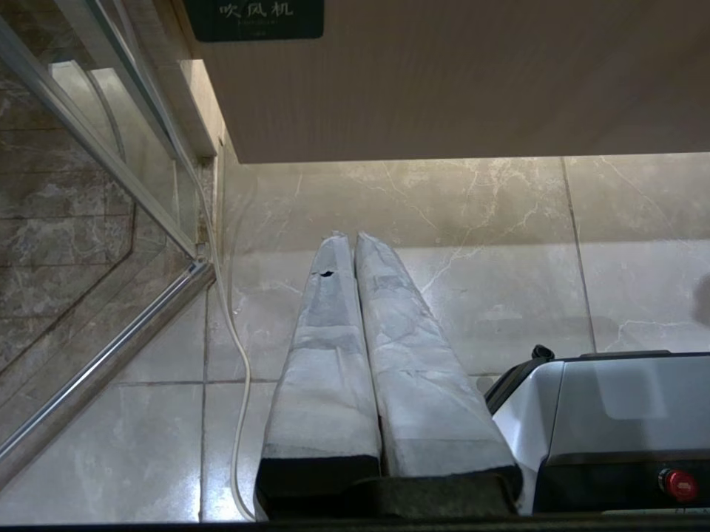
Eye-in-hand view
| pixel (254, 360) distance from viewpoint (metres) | 0.636 |
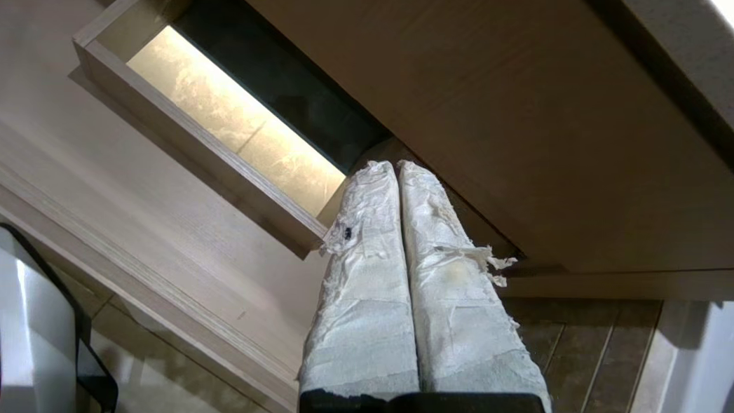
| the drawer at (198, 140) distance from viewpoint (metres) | 0.535 |
